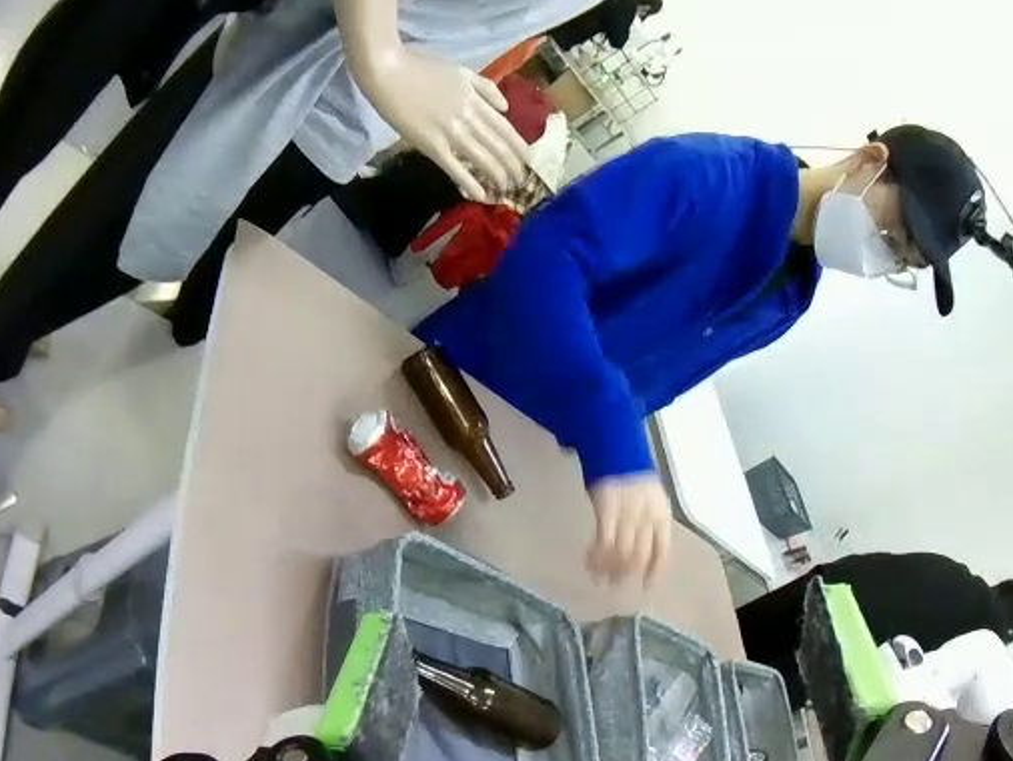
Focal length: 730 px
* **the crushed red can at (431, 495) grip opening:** 4.8 centimetres
